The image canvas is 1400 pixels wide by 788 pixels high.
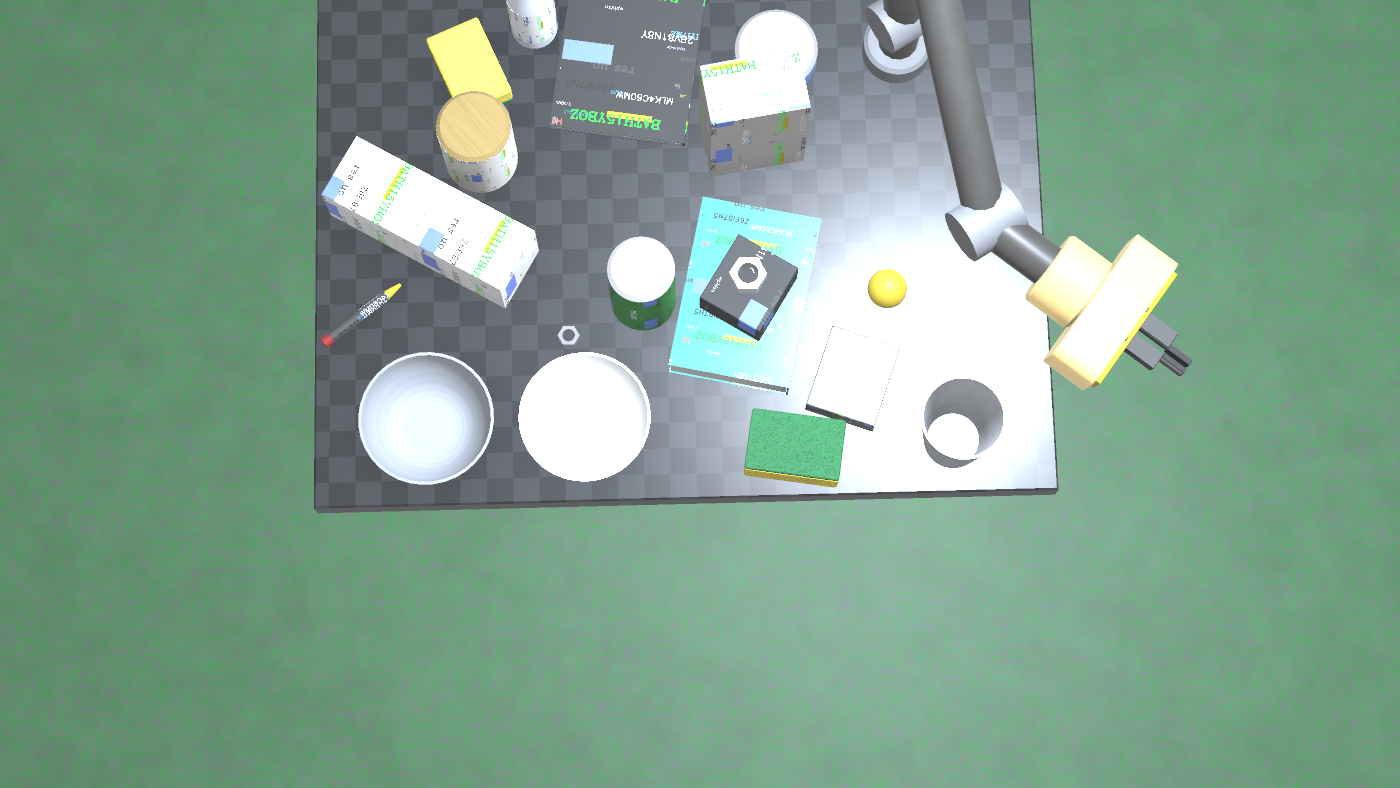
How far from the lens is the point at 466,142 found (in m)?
2.510

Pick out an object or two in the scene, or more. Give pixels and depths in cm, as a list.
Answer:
- can (477, 141): 251.0 cm
- nut (750, 264): 251.0 cm

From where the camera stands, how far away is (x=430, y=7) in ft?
8.719

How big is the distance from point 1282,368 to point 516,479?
1201 millimetres

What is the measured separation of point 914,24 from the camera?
8.281ft

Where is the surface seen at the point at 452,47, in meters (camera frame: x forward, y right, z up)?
(2.616, -0.254, 0.355)

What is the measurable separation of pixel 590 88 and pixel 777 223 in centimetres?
24.5

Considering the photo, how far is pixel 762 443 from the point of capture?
2515mm

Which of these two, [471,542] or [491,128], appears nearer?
[491,128]

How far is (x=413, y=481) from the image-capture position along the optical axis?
249.8 cm

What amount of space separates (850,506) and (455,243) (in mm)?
895

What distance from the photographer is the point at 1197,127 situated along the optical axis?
336.4 cm

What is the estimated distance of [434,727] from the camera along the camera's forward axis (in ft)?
10.460

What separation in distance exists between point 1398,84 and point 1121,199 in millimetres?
405

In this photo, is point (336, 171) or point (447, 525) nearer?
point (336, 171)

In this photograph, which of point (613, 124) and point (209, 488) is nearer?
point (613, 124)

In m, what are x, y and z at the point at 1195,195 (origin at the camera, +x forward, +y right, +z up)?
(3.343, 0.649, 0.260)

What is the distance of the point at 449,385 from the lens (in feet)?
8.386
